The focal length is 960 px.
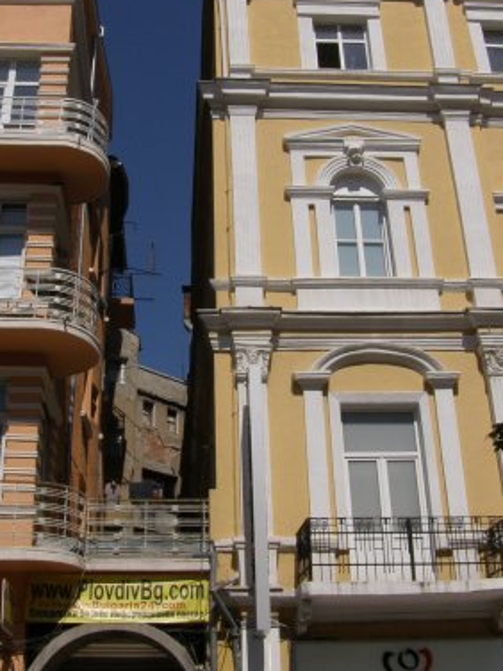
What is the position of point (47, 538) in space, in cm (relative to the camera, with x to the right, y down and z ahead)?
(-332, 328, 1572)

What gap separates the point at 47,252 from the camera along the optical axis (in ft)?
58.0

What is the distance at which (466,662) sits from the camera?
15.9 metres

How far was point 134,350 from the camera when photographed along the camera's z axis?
4328 cm

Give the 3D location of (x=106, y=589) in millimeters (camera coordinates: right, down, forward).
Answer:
(-2375, 4126, 15872)

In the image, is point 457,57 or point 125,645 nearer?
point 125,645

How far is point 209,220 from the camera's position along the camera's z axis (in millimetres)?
22322

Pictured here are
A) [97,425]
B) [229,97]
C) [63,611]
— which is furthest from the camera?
[97,425]

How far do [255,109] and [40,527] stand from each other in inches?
374

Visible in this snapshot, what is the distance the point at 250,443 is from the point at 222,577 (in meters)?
2.24

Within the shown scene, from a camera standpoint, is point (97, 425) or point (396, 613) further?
point (97, 425)

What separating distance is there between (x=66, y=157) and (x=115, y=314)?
48.1ft

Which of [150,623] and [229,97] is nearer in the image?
[150,623]

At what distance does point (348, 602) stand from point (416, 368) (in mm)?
4594

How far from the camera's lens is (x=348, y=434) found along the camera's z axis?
1762 centimetres

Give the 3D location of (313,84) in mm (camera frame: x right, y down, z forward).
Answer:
(1327, -5381, 20298)

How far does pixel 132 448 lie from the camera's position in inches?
1674

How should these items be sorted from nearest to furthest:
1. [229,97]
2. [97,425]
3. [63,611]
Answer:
[63,611], [229,97], [97,425]

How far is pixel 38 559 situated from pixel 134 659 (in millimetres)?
3061

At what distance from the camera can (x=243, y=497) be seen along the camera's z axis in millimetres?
16237

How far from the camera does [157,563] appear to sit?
1596 centimetres

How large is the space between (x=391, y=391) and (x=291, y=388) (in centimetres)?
185

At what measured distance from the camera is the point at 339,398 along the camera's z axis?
57.5ft
